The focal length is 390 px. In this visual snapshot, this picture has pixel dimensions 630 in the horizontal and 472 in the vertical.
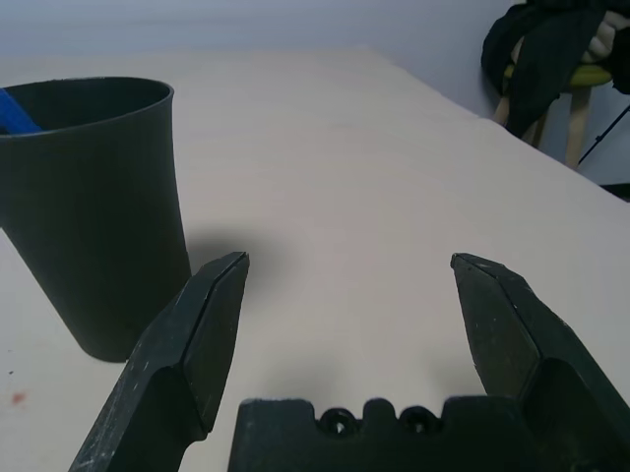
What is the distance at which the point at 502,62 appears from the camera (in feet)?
4.38

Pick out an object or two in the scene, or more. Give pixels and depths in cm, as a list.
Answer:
- cup (94, 207): 13.4 cm

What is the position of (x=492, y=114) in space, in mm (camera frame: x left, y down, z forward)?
(-767, -510, 1657)

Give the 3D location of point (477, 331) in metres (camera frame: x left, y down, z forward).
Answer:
(-0.045, 0.027, 0.106)

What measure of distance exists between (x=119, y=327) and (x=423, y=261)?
17.8 centimetres

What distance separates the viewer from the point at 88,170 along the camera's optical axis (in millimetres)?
127

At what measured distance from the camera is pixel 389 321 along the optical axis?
205mm

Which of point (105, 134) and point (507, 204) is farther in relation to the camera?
point (507, 204)

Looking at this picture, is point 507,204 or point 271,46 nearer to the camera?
point 507,204

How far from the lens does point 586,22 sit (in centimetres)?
114.7

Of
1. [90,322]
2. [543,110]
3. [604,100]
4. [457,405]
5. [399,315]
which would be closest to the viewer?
[457,405]

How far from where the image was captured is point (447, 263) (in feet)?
0.81

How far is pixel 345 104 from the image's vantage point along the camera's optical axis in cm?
55.5

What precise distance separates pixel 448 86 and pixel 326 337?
1600mm

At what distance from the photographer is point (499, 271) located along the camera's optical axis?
4.09 inches

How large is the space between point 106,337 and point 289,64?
77.5 cm

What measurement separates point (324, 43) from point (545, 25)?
705 millimetres

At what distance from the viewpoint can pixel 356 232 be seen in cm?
27.8
